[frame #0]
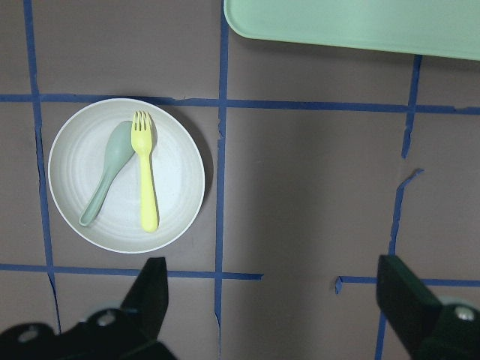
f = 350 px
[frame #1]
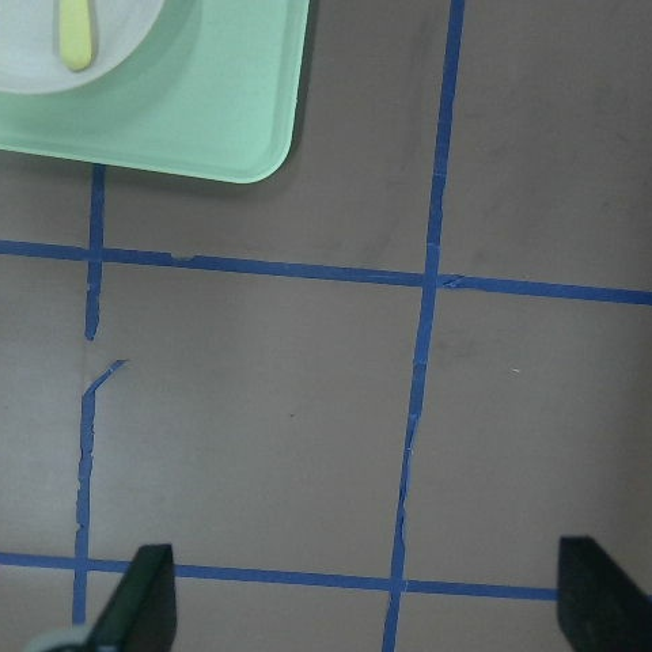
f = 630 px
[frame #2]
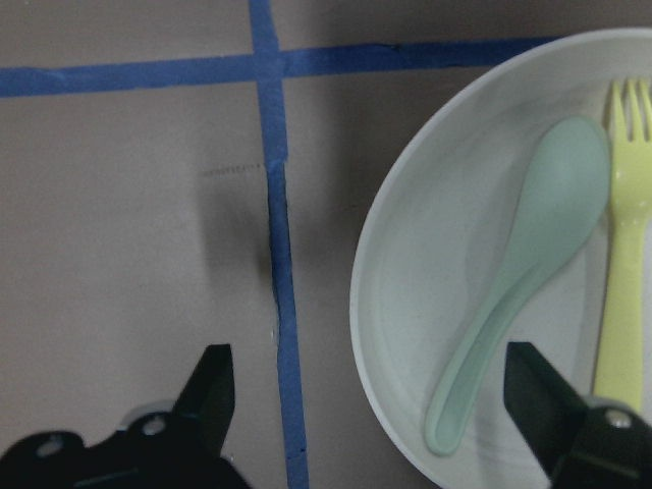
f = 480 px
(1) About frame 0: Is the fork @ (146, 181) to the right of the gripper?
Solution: Nope
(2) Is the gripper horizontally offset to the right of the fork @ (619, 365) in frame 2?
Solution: Nope
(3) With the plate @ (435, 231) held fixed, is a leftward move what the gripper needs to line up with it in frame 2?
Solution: Nope
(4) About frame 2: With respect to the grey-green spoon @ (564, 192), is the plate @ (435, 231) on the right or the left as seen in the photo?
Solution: Left
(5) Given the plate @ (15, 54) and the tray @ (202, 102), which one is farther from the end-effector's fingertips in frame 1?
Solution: The plate
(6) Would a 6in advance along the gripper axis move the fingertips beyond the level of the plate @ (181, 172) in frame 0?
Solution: Nope
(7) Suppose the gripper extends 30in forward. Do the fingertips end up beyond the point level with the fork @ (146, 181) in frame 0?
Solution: Yep
